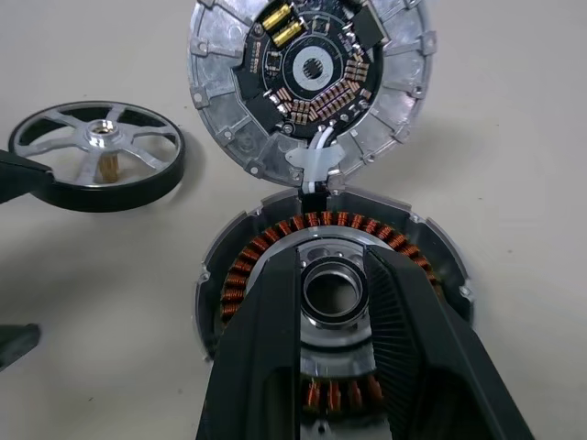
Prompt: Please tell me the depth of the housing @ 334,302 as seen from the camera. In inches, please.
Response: Looks like 5.0 in.

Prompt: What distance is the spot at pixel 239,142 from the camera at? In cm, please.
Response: It's roughly 14.5 cm from the lens.

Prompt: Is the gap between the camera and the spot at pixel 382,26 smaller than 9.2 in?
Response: yes

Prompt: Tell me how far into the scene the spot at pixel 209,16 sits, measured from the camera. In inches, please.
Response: Estimated at 5.0 in.

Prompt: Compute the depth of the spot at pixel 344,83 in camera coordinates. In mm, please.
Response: I'd say 145 mm.

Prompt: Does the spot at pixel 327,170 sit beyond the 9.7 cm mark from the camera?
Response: yes

